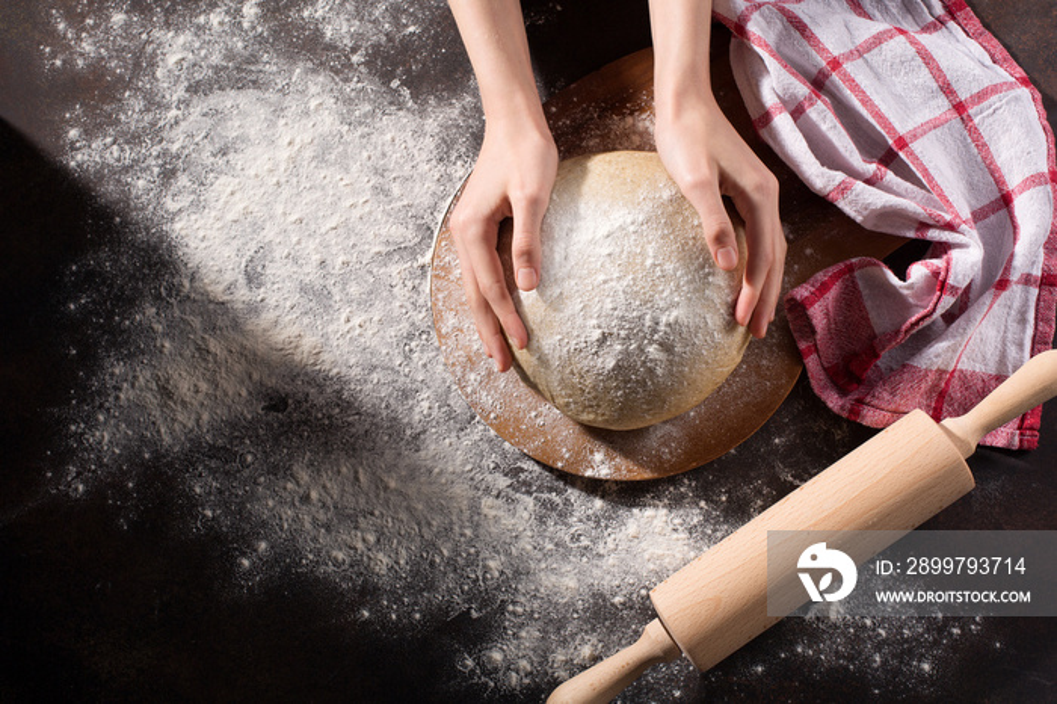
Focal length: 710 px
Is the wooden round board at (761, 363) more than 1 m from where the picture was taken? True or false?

false

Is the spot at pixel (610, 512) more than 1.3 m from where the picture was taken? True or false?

false

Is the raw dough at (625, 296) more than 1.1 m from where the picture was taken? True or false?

false

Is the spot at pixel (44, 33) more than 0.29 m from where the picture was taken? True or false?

true

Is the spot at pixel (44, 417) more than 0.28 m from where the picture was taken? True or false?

true

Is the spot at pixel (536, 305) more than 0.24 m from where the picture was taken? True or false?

true

